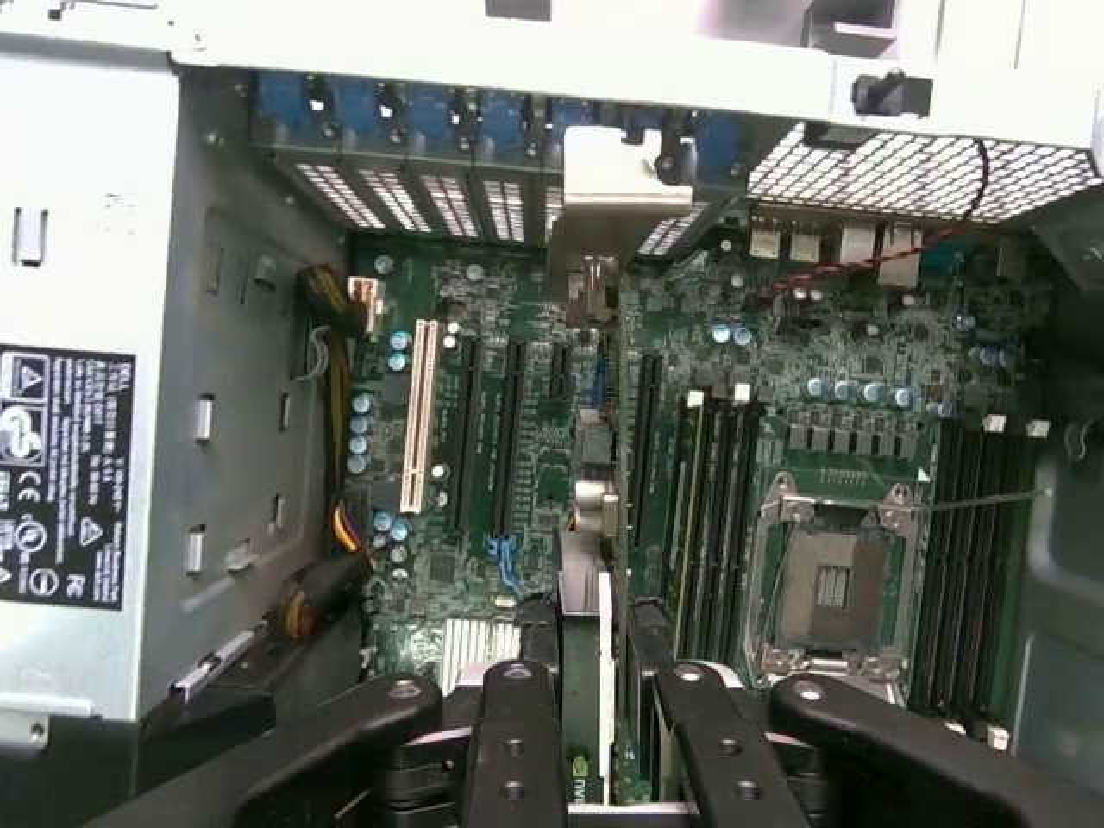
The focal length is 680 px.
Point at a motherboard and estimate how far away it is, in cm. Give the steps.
Location: (825, 444)
Opposite edges: (351, 441), (1029, 478)
Span in the image = sqrt((1029 - 351)^2 + (478 - 441)^2) = 679 px
Physical span ≈ 31.7 cm
Depth = focal length * physical span / span in the image = 680 * 31.7 / 679 = 31.7 cm
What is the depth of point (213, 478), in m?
0.204
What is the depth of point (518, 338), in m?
0.313
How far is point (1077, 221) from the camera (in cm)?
24.5
